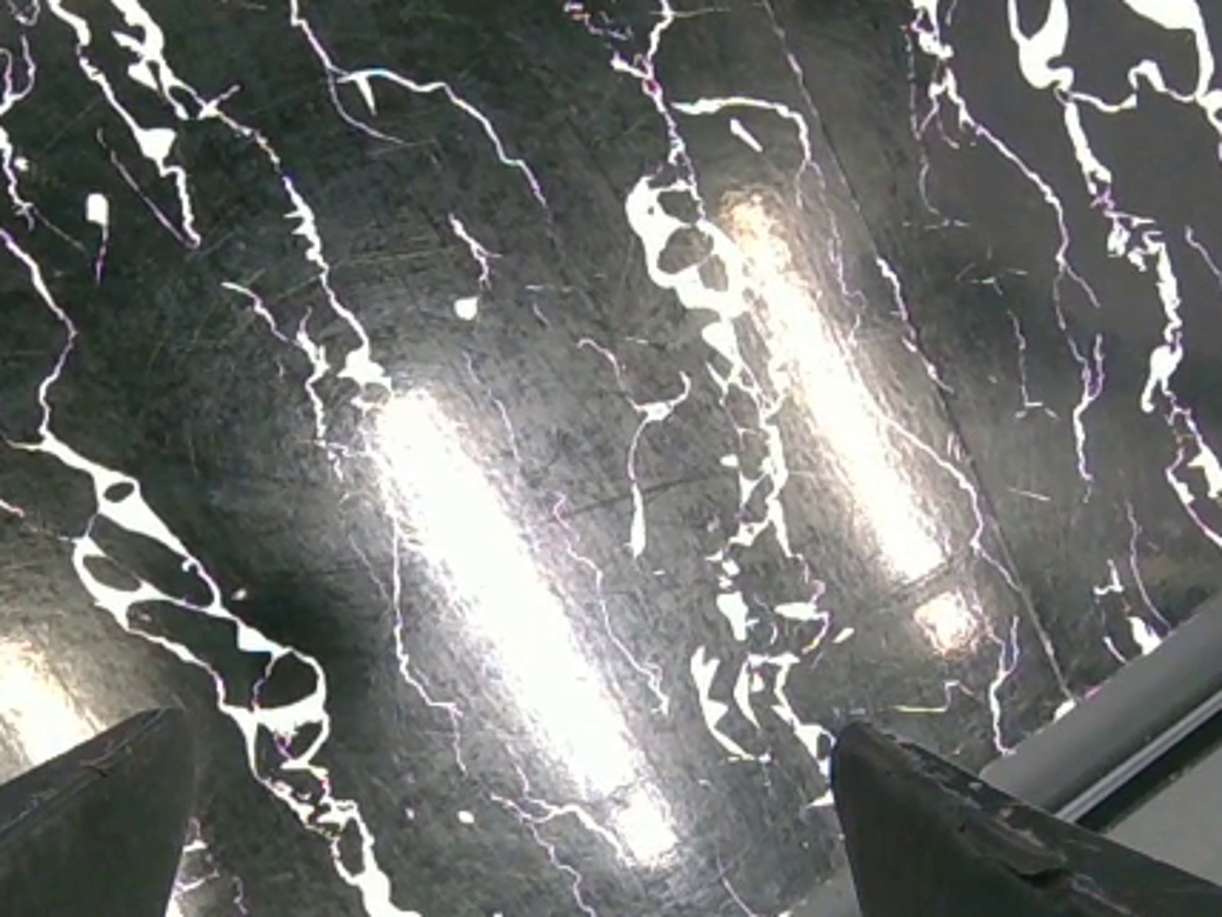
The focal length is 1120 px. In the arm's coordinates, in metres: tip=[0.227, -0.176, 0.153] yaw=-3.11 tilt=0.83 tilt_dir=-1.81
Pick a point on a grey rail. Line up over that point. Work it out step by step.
Grey rail: pixel (1097, 741)
Where the gripper would land: (368, 637)
Offset right in the picture ≈ 0.234 m
Offset up in the picture ≈ -0.038 m
Picture right, in the arm's axes = (cos(yaw), sin(yaw)) = (cos(-3.11), sin(-3.11)) = (-1.000, -0.032)
Picture up, in the arm's axes = (-sin(yaw), cos(yaw)) = (0.032, -1.000)
Move = offset right × picture right + offset up × picture up = 0.234 × (-1.000, -0.032) + (-0.038) × (0.032, -1.000) = (-0.235, 0.031) m
Goal = tip + move = (0.227, -0.176) + (-0.235, 0.031) = (-0.008, -0.145) m
Length of the move = √((-0.235)² + 0.031²) = 0.237 m
Lined up before the move (within 0.02 m)? 0.237 ≥ 0.02, so no
